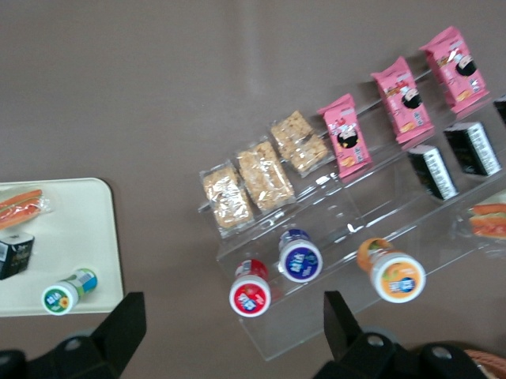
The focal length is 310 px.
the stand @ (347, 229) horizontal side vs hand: Right
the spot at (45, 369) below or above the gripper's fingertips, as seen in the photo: Below
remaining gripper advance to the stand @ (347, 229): 39.7 cm
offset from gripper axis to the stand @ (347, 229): 17.4 cm to the right / 7.0 cm down
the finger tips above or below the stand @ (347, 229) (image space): Below
